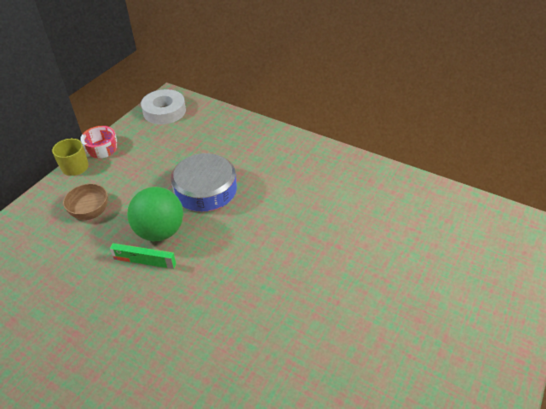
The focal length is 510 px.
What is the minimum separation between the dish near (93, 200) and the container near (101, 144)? 0.07 metres
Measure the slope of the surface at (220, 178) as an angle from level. 0°
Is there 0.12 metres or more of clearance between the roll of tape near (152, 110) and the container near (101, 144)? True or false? false
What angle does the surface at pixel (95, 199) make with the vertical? 90°
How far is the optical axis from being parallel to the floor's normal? 44°
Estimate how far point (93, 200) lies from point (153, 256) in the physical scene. 0.15 metres
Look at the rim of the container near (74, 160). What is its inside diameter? 0.04 metres
